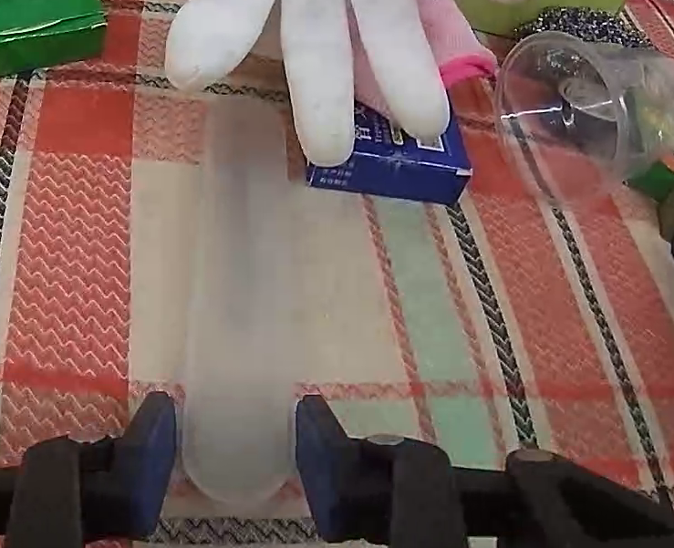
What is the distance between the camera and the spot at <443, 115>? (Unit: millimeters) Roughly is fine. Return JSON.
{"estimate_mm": 214}
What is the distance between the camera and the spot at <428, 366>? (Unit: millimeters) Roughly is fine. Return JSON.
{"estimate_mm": 197}
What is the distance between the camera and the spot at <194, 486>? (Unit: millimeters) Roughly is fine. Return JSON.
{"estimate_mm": 152}
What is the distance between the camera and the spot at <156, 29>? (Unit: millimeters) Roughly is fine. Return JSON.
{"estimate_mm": 253}
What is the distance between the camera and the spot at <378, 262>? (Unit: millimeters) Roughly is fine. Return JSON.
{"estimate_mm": 216}
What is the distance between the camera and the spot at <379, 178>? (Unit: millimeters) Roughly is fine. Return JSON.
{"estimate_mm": 229}
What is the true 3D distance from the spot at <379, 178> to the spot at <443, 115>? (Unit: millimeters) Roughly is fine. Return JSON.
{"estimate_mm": 31}
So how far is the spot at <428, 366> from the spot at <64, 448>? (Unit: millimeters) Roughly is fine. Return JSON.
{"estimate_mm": 123}
